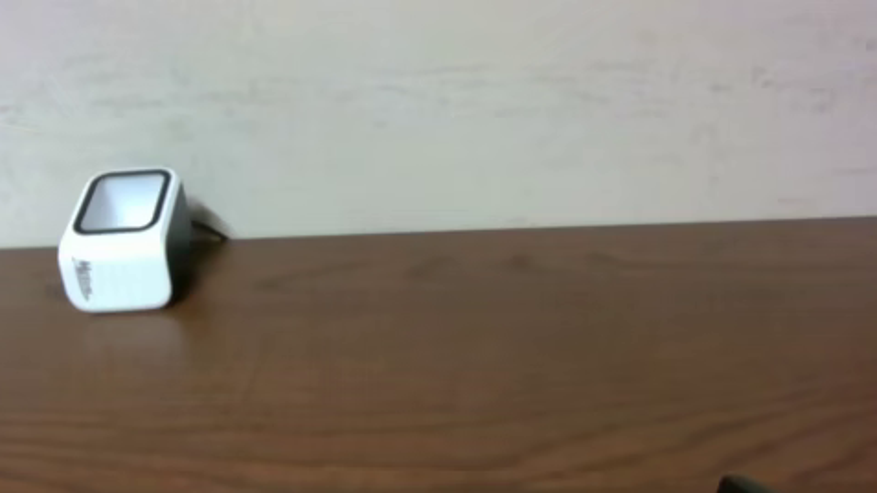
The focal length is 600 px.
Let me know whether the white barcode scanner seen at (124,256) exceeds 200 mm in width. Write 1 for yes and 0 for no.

0

